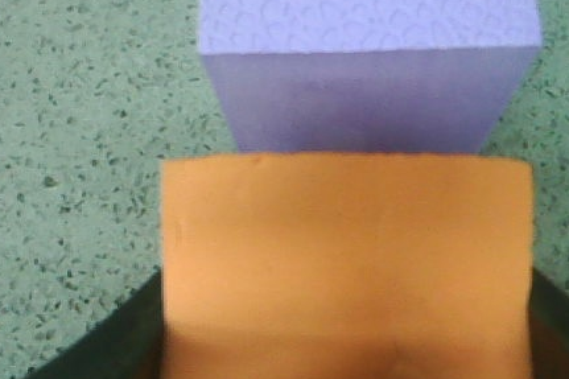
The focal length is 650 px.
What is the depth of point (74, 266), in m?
0.158
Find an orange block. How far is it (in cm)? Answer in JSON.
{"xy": [347, 347], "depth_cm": 9.2}
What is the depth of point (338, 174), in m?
0.094
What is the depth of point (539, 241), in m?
0.160
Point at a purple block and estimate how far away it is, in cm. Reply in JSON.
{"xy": [371, 21], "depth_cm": 11.4}
